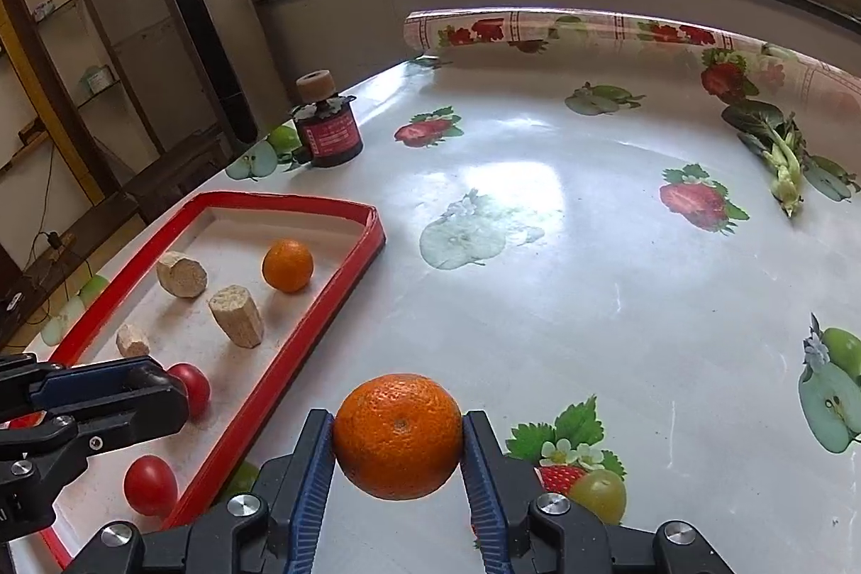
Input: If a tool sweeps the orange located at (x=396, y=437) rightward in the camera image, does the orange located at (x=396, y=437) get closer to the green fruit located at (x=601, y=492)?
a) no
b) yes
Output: b) yes
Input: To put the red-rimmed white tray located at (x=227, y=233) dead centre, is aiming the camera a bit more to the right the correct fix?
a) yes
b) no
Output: b) no
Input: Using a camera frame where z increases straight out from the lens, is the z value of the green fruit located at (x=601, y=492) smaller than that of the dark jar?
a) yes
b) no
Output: a) yes
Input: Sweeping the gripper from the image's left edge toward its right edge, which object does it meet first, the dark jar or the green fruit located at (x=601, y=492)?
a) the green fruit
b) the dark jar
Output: b) the dark jar
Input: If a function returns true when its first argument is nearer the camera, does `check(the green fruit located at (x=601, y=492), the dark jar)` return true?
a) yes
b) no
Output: a) yes
